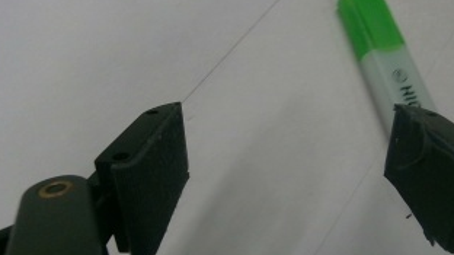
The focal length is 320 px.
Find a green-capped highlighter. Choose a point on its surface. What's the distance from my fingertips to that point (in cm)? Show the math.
Where the fingertips would meet: at (280, 140), depth ≈ 10.8 cm
Green-capped highlighter: at (392, 75), depth ≈ 15.2 cm
Forward = object depth − fingertip depth = 15.2 − 10.8 = 4.4 cm
Right of the fingertips ≈ 5.6 cm
Down from the fingertips ≈ -3.4 cm
Straight-line distance = √(forward² + right² + down²) = √(4.4² + 5.6² + (-3.4)²) = 7.9 cm
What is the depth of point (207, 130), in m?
0.15
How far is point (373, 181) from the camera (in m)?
0.15
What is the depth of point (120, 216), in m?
0.08
